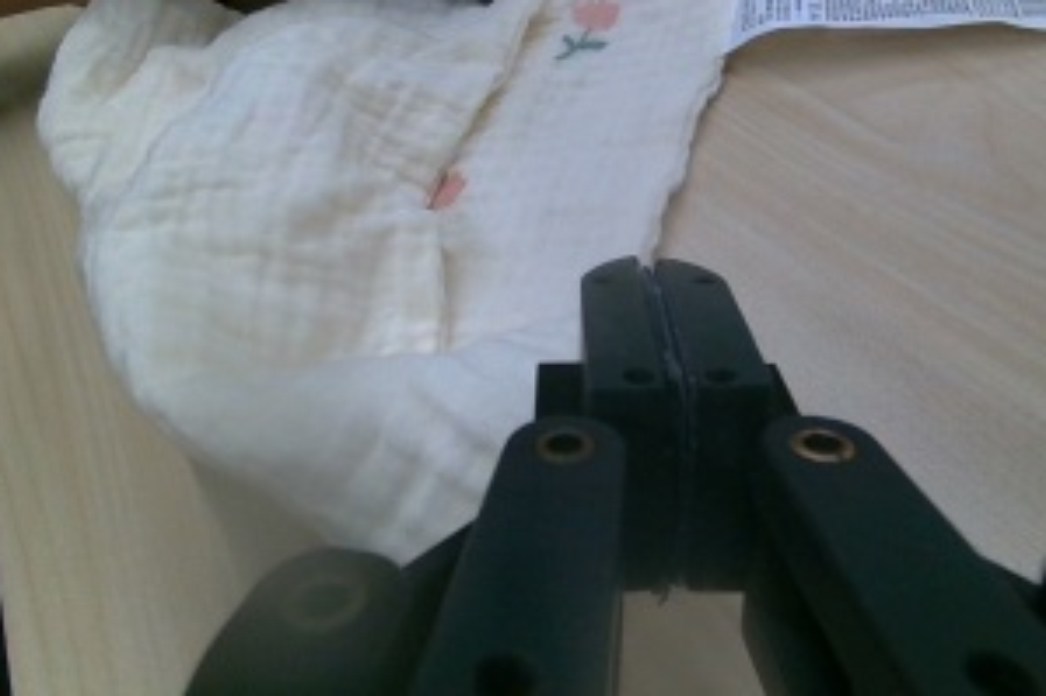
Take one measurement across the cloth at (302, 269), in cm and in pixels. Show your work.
Actual size ≈ 12.6 cm
Edges: (88, 287), (659, 239)
Size in the image = √((659 − 88)² + (287 − 239)²) = 573 px
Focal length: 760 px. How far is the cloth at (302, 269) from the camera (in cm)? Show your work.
Depth = focal length × actual size ÷ size in the image = 760 × 12.6 ÷ 573 = 16.7 cm
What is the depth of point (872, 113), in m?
0.189
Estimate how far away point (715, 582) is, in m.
0.078
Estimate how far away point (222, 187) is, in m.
0.173
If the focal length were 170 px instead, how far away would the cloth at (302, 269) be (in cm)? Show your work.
Depth = focal length × actual size ÷ size in the image = 170 × 12.6 ÷ 573 = 3.7 cm
